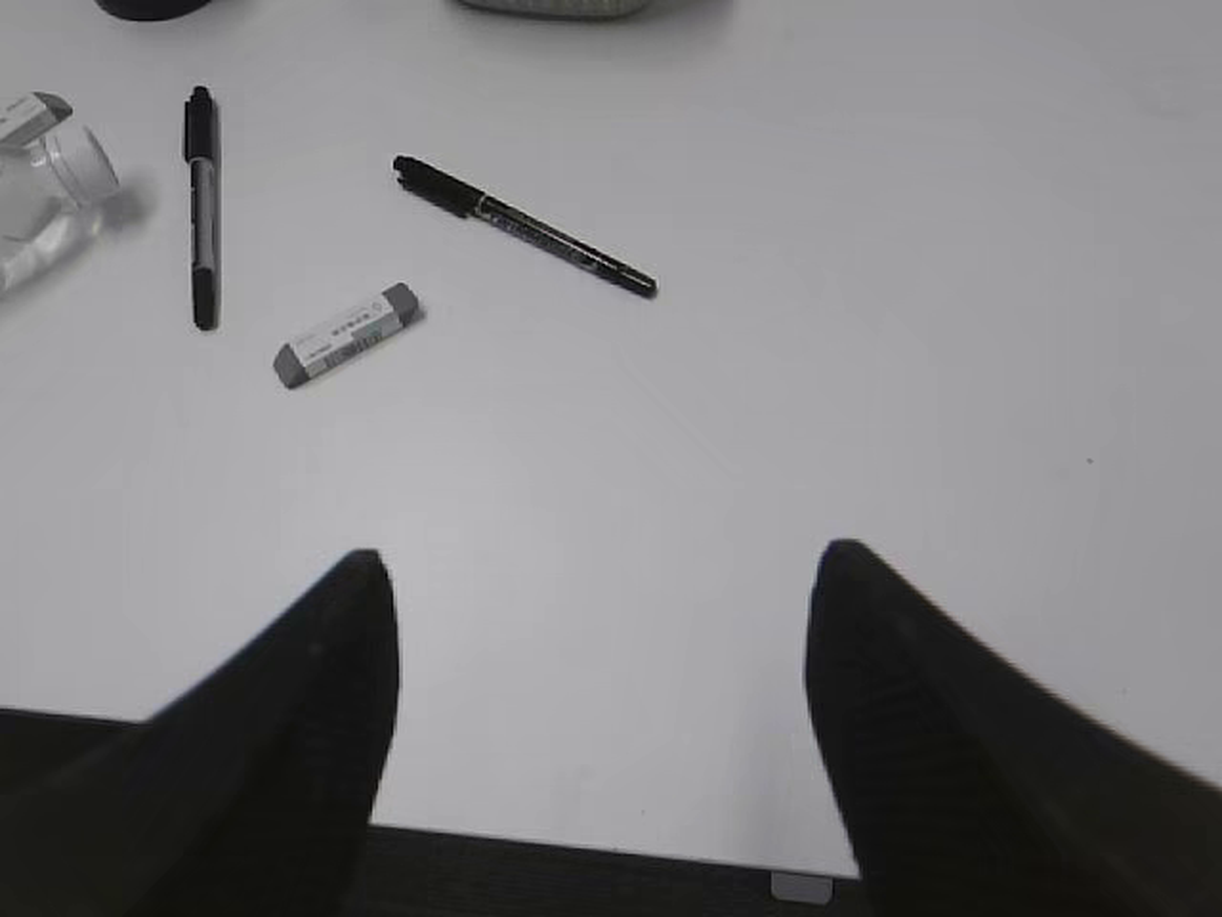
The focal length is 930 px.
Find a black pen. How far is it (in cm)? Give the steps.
Position in the image: (422, 180)
Opposite edges: (396, 167), (655, 293)
Apparent size = √((655 - 396)² + (293 - 167)²) = 288 px
Physical size ≈ 13.6 cm
Distance = focal length · physical size / apparent size = 930 · 13.6 / 288 = 43.9 cm
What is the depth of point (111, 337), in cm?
40.4
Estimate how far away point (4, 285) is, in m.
0.415
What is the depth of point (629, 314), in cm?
40.4
